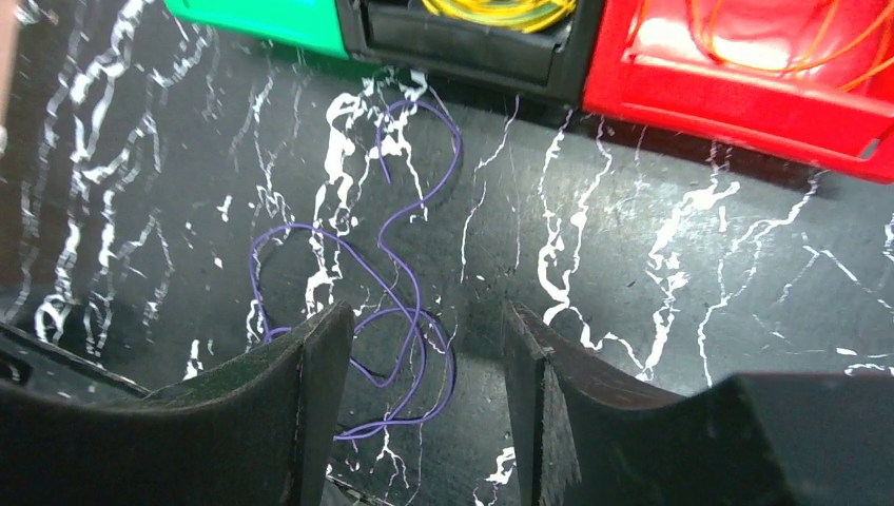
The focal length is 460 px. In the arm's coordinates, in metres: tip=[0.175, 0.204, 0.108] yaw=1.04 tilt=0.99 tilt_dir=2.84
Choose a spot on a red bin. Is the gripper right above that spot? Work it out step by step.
Red bin: pixel (738, 100)
Spot straight below the gripper: (489, 305)
Error right in the picture ≈ 0.107 m
Error up in the picture ≈ 0.078 m
Picture right, in the arm's axes = (cos(yaw), sin(yaw)) = (cos(1.04), sin(1.04)) = (0.506, 0.862)
Picture up, in the arm's axes = (-sin(yaw), cos(yaw)) = (-0.862, 0.506)
Move = error right · picture right + error up · picture up = 0.107 · (0.506, 0.862) + 0.078 · (-0.862, 0.506) = (-0.013, 0.132) m
Goal = tip + move = (0.175, 0.204) + (-0.013, 0.132) = (0.162, 0.336) m
Distance to move = √((-0.013)² + 0.132²) = 0.133 m
Lined up (within 0.02 m)? 0.133 ≥ 0.02, so no
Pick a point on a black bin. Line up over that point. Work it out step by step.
Black bin: pixel (464, 47)
Spot straight below the gripper: (489, 305)
Error right in the picture ≈ 0.001 m
Error up in the picture ≈ 0.115 m
Picture right, in the arm's axes = (cos(yaw), sin(yaw)) = (cos(1.04), sin(1.04)) = (0.506, 0.862)
Picture up, in the arm's axes = (-sin(yaw), cos(yaw)) = (-0.862, 0.506)
Move = error right · picture right + error up · picture up = 0.001 · (0.506, 0.862) + 0.115 · (-0.862, 0.506) = (-0.099, 0.059) m
Goal = tip + move = (0.175, 0.204) + (-0.099, 0.059) = (0.076, 0.263) m
Distance to move = √((-0.099)² + 0.059²) = 0.115 m
Lined up already (within 0.02 m)? 0.115 ≥ 0.02, so no
